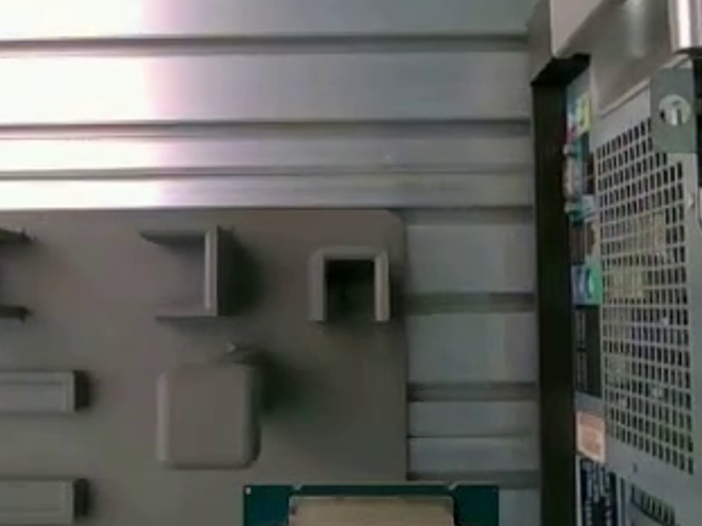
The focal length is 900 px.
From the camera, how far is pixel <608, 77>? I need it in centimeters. About 33.8 centimeters from the camera.
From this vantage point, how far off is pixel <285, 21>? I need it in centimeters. I'd estimate 41.1 centimeters.
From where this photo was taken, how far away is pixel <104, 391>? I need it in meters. About 0.395 meters from the camera.
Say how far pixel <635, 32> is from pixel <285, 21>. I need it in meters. Looks like 0.170 meters.
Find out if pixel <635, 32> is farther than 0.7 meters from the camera no
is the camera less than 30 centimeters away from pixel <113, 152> no
